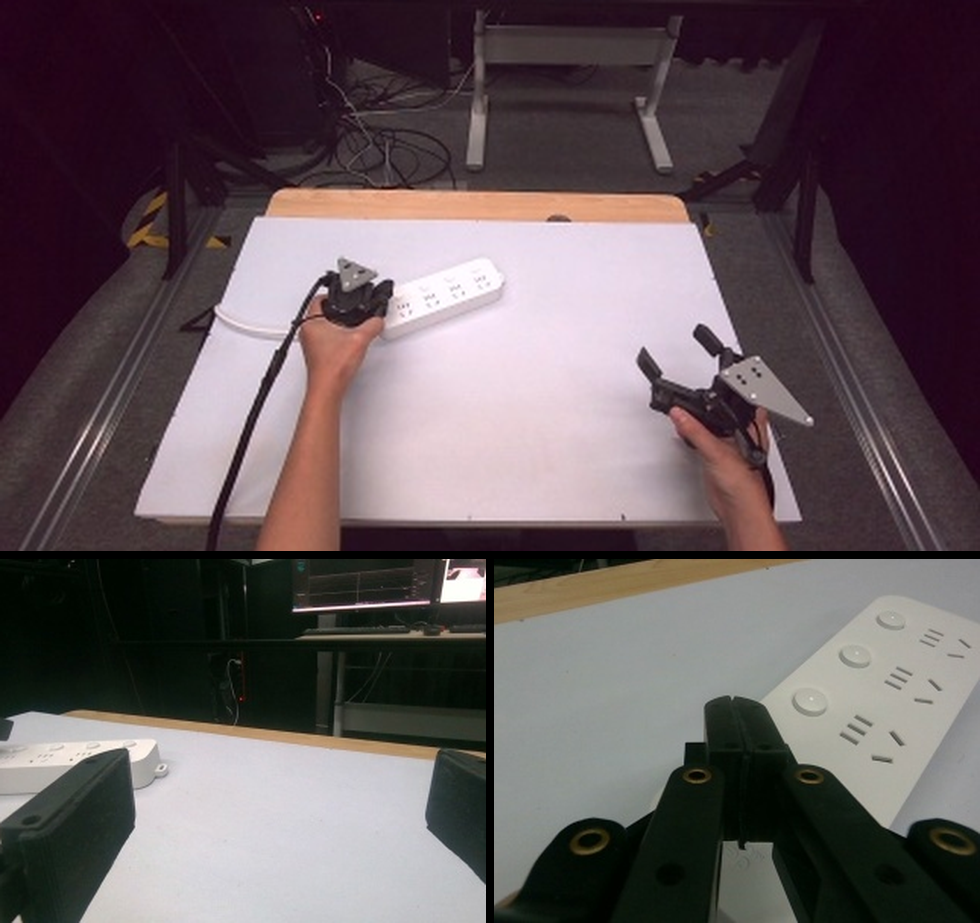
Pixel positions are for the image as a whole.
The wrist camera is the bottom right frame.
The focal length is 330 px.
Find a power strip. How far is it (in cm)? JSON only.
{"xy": [872, 711], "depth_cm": 14.1}
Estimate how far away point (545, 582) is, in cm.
30.5
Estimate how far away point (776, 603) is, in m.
0.252
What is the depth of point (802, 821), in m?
0.066
